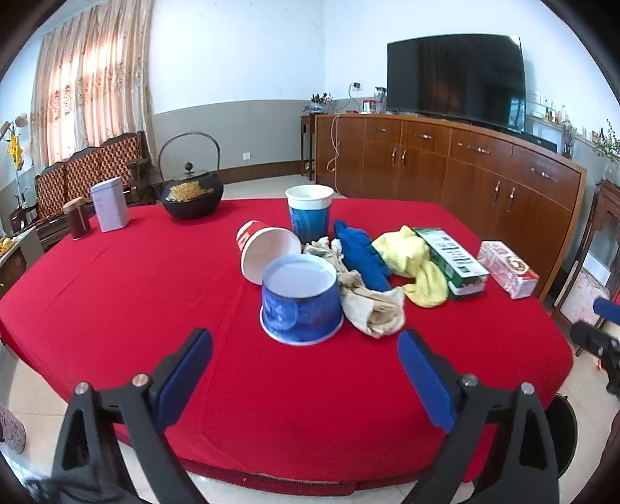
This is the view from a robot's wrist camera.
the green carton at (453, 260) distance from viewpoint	25.6 centimeters
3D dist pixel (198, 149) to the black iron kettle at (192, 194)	230.3 centimeters
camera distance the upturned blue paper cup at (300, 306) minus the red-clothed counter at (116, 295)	-6.6 centimeters
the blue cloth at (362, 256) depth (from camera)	27.3 centimeters
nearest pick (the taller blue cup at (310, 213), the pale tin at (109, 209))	the taller blue cup
